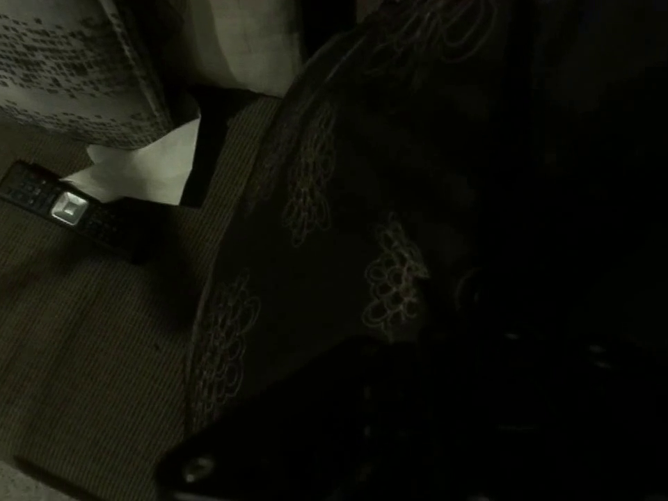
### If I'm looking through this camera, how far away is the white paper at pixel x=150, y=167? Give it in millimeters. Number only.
592

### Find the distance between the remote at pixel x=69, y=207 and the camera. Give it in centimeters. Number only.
59.4

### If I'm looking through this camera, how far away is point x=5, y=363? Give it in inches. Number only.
23.1

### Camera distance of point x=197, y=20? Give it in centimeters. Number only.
50.6

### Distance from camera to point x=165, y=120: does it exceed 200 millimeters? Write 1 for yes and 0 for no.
1

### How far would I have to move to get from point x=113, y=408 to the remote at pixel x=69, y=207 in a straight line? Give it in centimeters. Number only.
23.0

